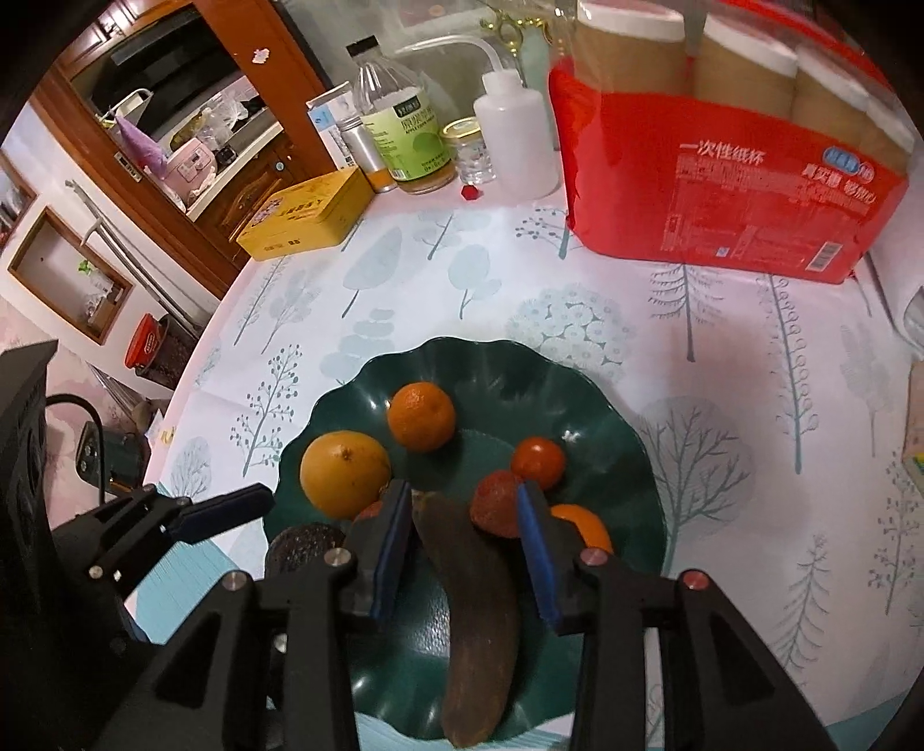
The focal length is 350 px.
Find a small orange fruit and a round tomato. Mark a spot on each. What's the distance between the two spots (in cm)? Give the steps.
Small orange fruit: pixel (421, 413), depth ≈ 19.0 cm
Round tomato: pixel (537, 460), depth ≈ 17.0 cm
Difference across the image ≈ 6.3 cm
Depth difference = 19.0 - 17.0 = 2.0 cm
Distance = √(difference across the image² + depth difference²) = √(6.3² + 2.0²) = 6.6 cm
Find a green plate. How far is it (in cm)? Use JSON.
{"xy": [511, 394], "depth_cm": 20.1}
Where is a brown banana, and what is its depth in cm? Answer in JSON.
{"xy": [473, 572], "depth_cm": 14.7}
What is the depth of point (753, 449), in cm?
15.7
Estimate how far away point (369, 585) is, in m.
0.069
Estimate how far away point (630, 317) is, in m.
0.216
